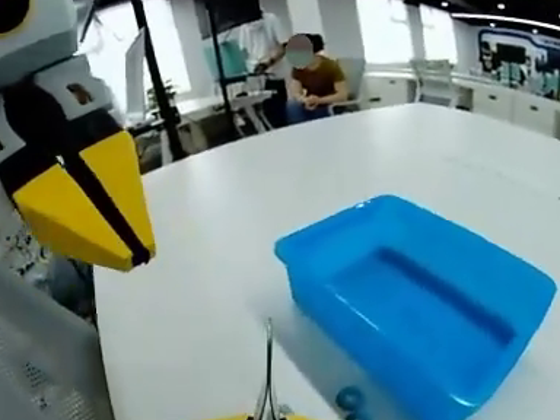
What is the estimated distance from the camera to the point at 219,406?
0.158 m

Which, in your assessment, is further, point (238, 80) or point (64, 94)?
point (238, 80)

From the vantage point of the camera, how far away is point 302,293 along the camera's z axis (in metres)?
0.210

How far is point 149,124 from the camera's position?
718 millimetres

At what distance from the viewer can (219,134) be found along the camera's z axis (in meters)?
2.763

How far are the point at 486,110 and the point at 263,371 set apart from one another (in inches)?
110.94

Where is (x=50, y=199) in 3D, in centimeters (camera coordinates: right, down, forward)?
(-7.1, -0.7, 7.7)

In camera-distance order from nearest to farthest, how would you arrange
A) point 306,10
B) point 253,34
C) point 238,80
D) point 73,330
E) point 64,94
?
point 64,94 → point 73,330 → point 238,80 → point 253,34 → point 306,10

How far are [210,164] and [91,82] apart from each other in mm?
521

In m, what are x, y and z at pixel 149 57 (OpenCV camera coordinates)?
(-0.364, -0.463, 0.767)

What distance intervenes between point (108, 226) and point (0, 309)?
19.0 centimetres

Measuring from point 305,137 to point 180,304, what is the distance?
1.757ft

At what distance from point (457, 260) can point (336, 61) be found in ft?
7.155

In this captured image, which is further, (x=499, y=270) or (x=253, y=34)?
(x=253, y=34)

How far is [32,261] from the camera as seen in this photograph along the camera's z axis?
742 millimetres

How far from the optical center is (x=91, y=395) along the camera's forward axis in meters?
0.172

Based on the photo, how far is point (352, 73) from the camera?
6.894 ft

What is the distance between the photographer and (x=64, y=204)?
0.259 ft

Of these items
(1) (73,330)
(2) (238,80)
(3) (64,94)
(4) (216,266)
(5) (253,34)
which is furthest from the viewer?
(5) (253,34)

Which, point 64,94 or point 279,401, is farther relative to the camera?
point 279,401

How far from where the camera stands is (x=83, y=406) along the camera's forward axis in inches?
6.26

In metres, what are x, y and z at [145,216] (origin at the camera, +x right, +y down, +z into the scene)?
(-0.042, 0.001, 0.090)

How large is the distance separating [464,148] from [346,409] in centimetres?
57.7
